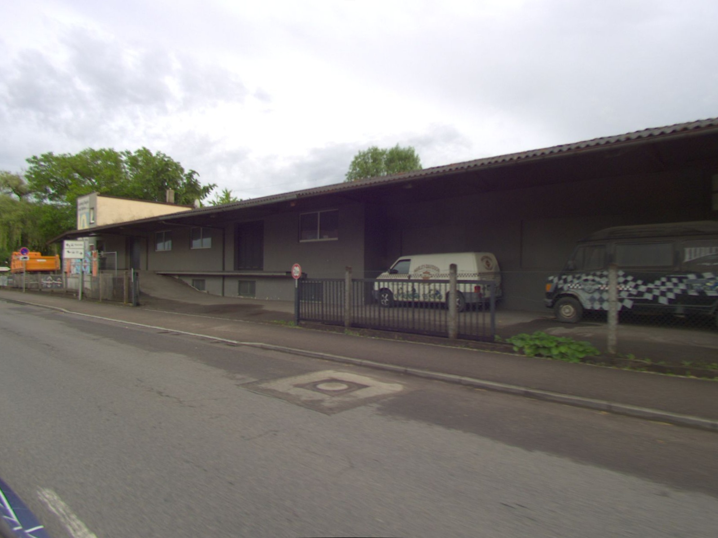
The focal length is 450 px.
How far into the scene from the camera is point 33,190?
47.6 metres

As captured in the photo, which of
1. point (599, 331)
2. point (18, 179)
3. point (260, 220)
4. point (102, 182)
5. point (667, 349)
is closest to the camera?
point (667, 349)

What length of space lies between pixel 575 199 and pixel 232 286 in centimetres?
1709

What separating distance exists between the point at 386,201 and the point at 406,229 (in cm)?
154

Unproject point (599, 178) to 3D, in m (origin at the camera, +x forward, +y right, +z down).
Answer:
(13.49, 7.20, -2.65)

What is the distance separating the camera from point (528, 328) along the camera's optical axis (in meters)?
10.9

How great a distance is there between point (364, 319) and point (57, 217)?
47.3 meters

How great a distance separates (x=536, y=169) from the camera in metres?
14.7

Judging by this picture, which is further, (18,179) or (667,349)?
(18,179)

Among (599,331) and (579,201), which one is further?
(579,201)

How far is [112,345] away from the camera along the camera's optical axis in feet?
34.2

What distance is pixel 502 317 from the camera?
13.3 meters

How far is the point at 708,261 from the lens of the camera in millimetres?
9817

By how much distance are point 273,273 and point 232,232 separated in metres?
4.26

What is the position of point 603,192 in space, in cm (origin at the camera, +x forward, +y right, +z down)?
(1339, 726, -222)

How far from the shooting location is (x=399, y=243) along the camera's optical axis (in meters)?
18.4

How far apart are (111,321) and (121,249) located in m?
20.3

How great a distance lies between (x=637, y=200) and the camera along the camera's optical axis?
12845 millimetres

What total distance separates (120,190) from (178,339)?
42.1 m

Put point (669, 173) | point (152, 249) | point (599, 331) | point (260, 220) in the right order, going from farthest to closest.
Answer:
point (152, 249)
point (260, 220)
point (669, 173)
point (599, 331)

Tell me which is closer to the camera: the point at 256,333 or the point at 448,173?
the point at 448,173

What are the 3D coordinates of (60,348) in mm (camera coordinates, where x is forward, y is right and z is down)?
(9828, -6608, 1710)

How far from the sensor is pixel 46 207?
154 ft
